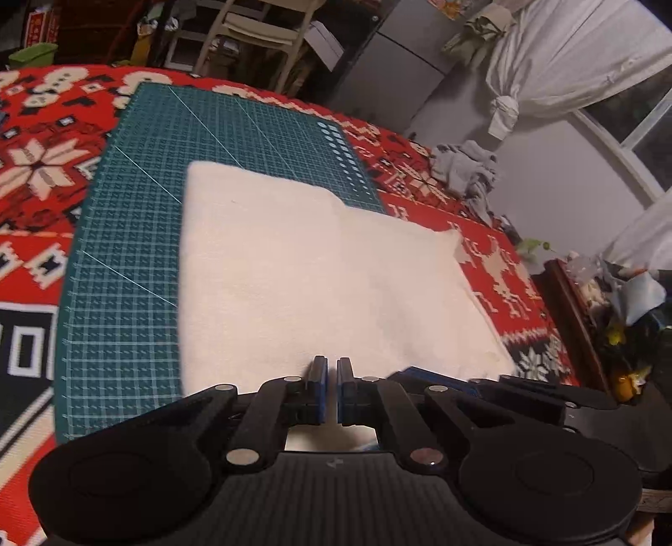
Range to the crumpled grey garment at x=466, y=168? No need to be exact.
19 in
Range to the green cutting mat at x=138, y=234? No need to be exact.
7 in
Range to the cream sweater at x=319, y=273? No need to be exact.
8 in
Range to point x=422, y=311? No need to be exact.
10 in
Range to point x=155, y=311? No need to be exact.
6 in
